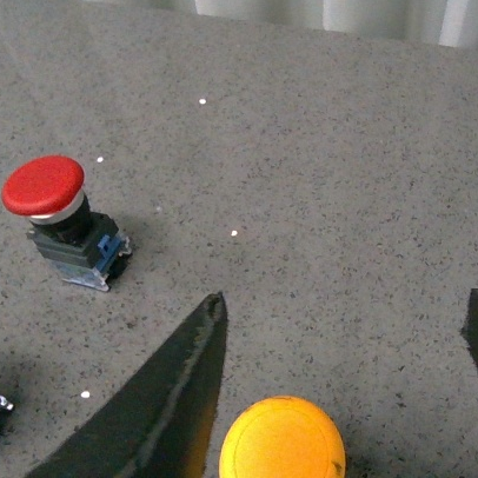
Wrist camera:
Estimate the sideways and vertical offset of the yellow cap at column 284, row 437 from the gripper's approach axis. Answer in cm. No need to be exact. Shift 1 centimetre left and 7 centimetres down.
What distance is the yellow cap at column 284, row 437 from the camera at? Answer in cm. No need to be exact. I'd estimate 14 centimetres.
